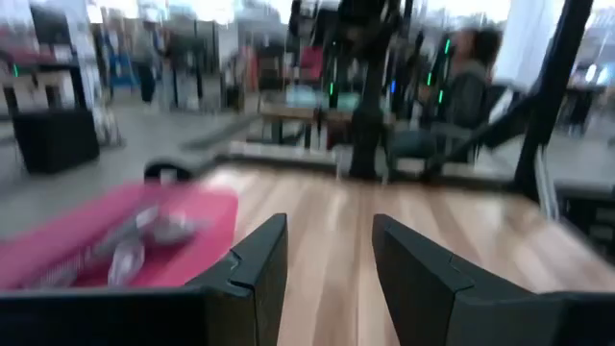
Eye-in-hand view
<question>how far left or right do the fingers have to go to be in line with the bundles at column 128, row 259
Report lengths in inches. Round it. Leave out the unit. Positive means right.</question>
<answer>-9</answer>
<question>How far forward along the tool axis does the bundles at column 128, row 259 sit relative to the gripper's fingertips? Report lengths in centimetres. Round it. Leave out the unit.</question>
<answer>20</answer>
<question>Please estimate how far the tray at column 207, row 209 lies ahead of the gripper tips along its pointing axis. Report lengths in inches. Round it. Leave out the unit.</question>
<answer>13</answer>
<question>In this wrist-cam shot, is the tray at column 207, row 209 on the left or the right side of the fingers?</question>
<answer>left</answer>
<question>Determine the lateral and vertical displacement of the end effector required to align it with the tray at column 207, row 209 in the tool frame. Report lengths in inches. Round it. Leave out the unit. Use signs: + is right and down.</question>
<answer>(-7, 6)</answer>
